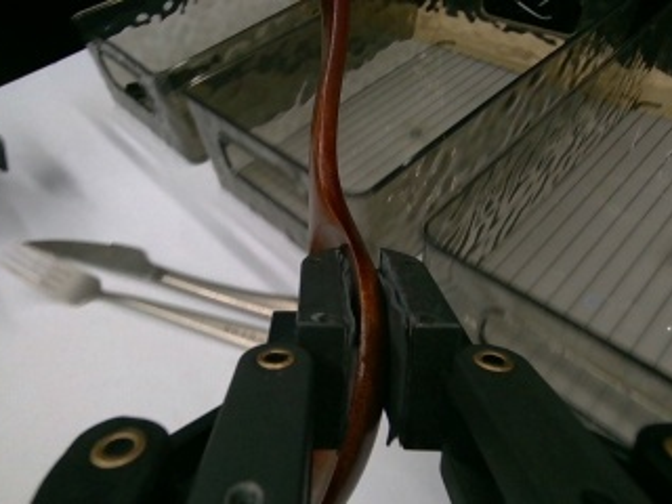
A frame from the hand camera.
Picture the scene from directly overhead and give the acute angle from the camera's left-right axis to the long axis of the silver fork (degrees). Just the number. 23
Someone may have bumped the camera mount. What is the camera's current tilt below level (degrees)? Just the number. 50
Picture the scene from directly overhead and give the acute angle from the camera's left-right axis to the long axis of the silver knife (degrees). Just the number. 21
